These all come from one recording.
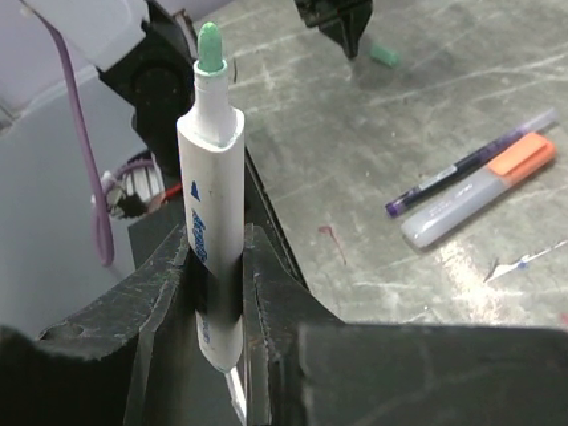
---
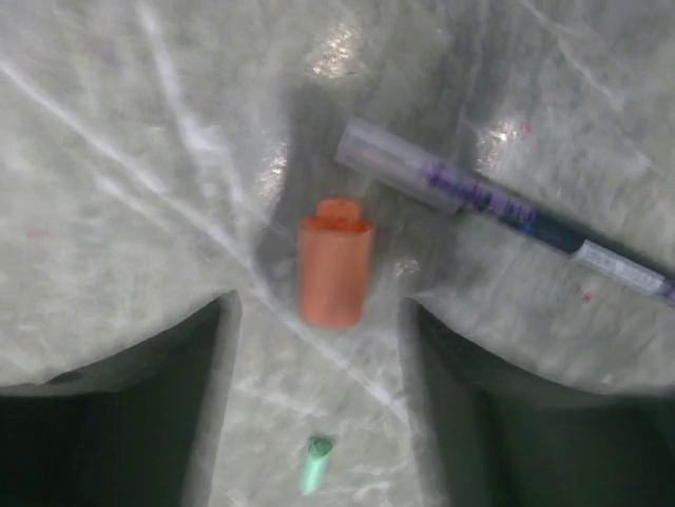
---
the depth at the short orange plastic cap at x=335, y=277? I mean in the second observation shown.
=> approx. 0.138 metres
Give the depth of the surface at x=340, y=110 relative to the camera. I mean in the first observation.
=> approx. 0.483 metres
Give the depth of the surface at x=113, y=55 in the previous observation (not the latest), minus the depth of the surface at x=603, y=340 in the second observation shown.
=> 0.226 metres
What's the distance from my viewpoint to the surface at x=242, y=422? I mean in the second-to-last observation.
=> approx. 0.340 metres
